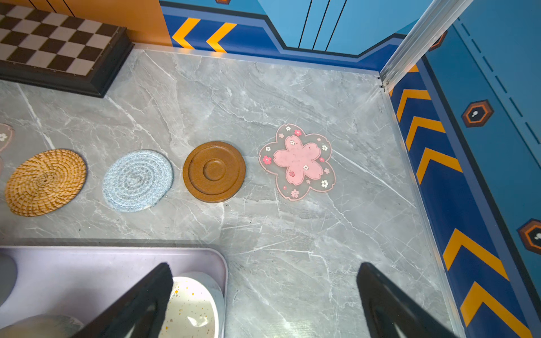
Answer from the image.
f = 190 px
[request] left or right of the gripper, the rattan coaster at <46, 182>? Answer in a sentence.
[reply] Compared with the jaws, the rattan coaster at <46, 182> is off to the left.
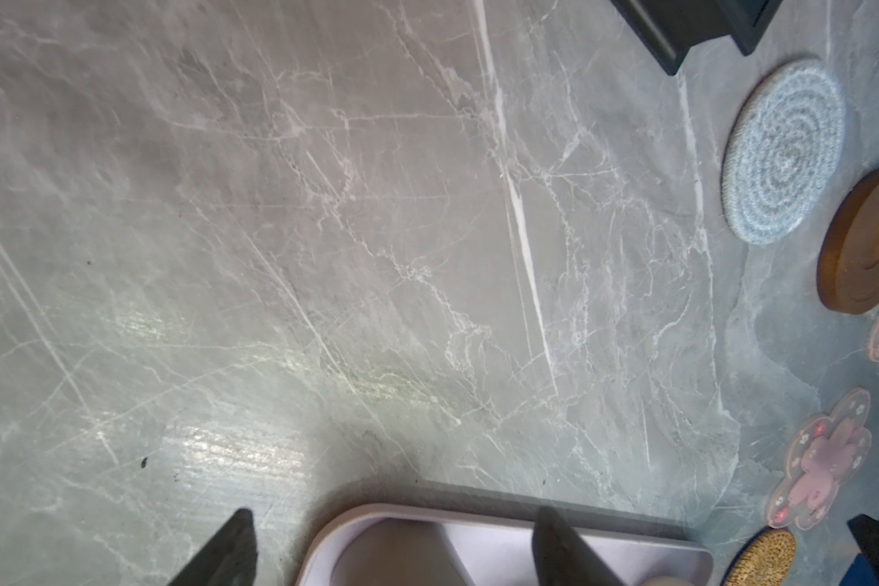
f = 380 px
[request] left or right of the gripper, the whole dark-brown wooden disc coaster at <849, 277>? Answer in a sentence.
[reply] Compared with the jaws, the whole dark-brown wooden disc coaster at <849, 277> is off to the right.
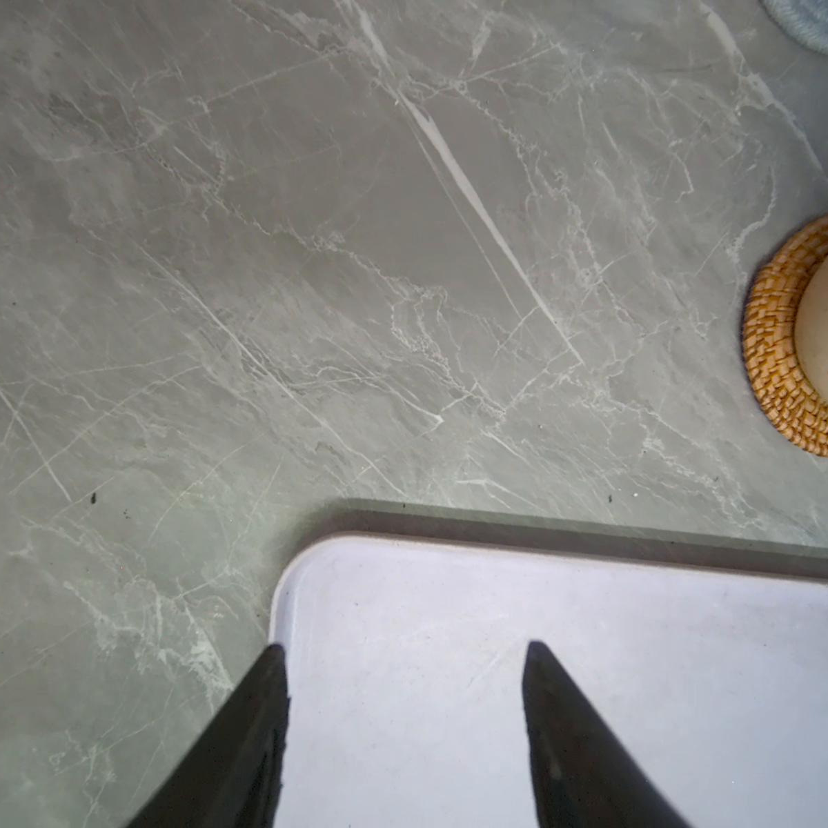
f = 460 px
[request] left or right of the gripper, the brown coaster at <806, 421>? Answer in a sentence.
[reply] Compared with the jaws, the brown coaster at <806, 421> is off to the right.
